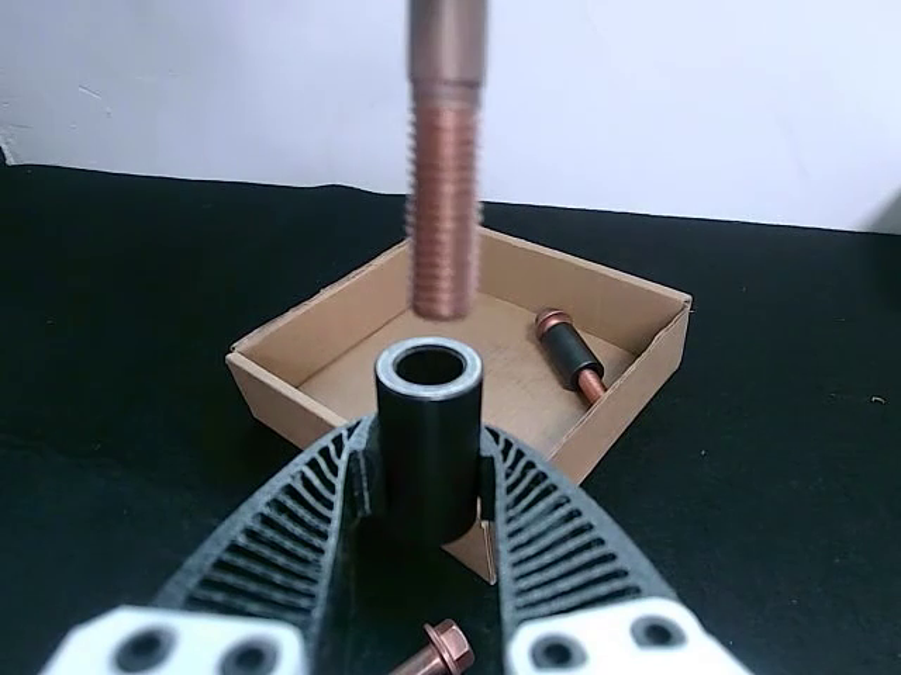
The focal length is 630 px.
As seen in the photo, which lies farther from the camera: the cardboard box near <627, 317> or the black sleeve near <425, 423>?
cardboard box
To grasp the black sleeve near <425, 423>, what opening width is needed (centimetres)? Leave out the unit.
1.8
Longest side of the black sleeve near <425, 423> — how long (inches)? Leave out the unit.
1.6
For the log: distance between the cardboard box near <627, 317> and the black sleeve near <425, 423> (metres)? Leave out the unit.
0.278
